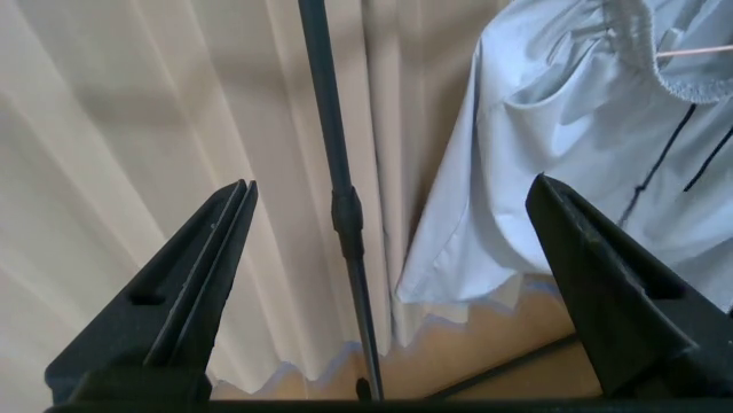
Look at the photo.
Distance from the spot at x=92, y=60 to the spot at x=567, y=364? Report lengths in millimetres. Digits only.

1294

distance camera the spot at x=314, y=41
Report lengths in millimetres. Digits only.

354

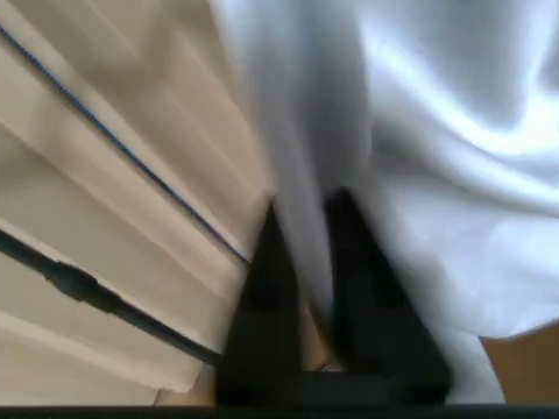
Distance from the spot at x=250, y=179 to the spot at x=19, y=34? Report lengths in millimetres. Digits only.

458

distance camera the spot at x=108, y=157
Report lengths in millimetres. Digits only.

675

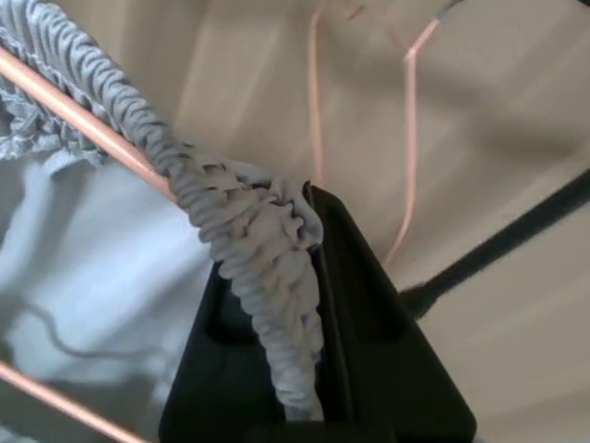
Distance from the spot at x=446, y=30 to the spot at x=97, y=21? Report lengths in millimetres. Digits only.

445

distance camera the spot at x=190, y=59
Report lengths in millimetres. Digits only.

622

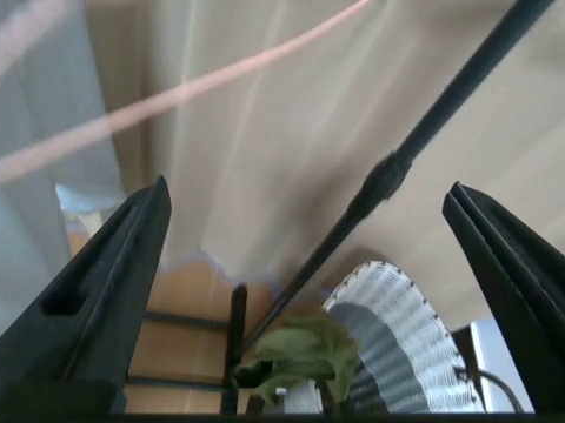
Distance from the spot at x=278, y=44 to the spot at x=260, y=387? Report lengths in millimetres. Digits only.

541

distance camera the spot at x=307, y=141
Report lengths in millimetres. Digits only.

738

